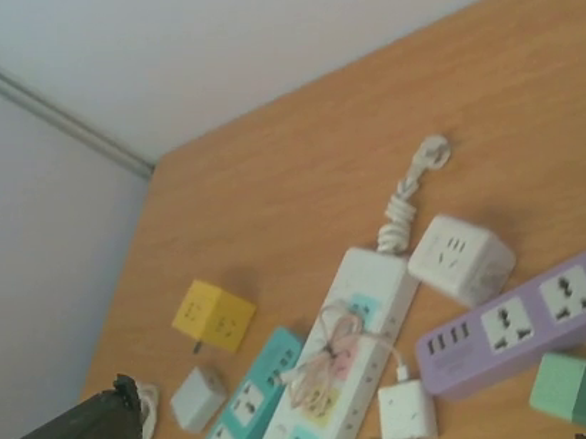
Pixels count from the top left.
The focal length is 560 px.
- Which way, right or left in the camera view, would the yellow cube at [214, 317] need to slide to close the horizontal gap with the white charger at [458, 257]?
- right
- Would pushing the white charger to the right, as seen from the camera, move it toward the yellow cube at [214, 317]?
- no
